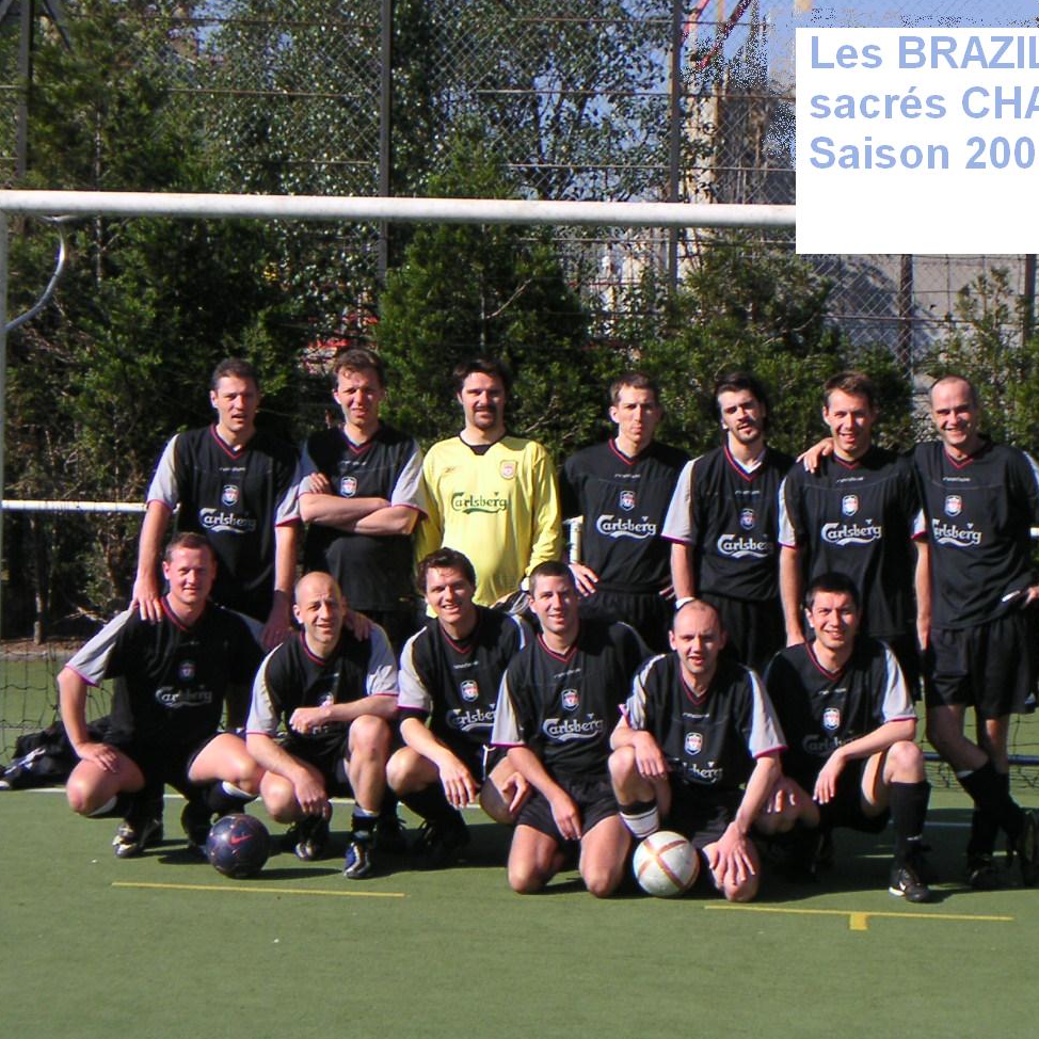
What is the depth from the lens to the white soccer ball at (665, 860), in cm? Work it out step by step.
Edge pixels: (631, 864), (700, 864)
True span parallel to the image plane ≈ 21.9 cm
Span in pixels = 700 - 631 = 69 px
Focal length ≈ 1650 px
Distance from the camera = focal length × true span / span in pixels = 1650 × 21.9 / 69 = 523.7 cm
